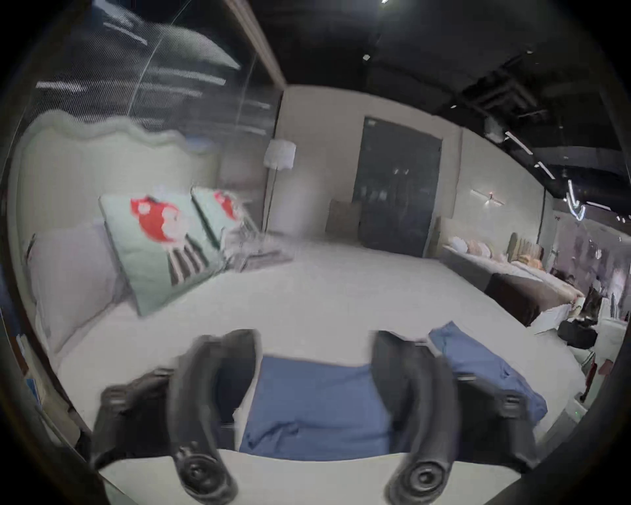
lens-to-spot at pixel [274, 276] distance:
73.9 centimeters
direct distance the spot at pixel [318, 161]–the spot at pixel [269, 203]:
101.4 centimeters
how much farther the spot at pixel [350, 300] is than the spot at pixel [332, 348]:
23.2 centimeters
farther item, the spot at pixel [364, 287] vs the spot at pixel [269, 203]:
the spot at pixel [269, 203]
range to the spot at pixel [318, 161]:
268.8 centimeters
the spot at pixel [470, 250] distance to camera:
228.4 centimeters
distance between the spot at pixel [350, 300] and the spot at pixel [332, 348]:
25.3 centimeters
